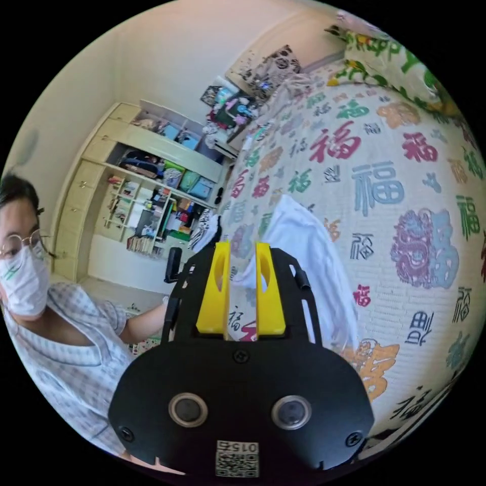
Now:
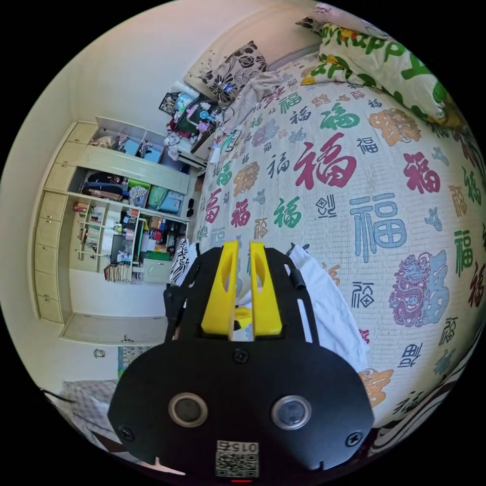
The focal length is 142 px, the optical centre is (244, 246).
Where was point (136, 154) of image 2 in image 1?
[175, 139]
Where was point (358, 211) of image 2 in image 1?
[359, 176]
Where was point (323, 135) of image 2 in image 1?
[337, 123]
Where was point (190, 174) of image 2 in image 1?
[223, 165]
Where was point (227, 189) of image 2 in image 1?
[253, 170]
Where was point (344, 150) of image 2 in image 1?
[352, 132]
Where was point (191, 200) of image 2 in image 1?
[221, 188]
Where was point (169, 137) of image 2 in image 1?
[208, 126]
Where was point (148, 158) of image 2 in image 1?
[186, 145]
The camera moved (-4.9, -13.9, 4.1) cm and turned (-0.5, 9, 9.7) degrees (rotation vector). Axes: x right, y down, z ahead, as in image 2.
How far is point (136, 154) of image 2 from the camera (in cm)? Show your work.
In image 1: (175, 139)
Lens distortion: too large to triangulate
Depth by eye: about 160.7 cm
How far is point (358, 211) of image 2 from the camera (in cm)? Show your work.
In image 1: (359, 176)
Lens distortion: too large to triangulate
Depth by eye: about 25.3 cm
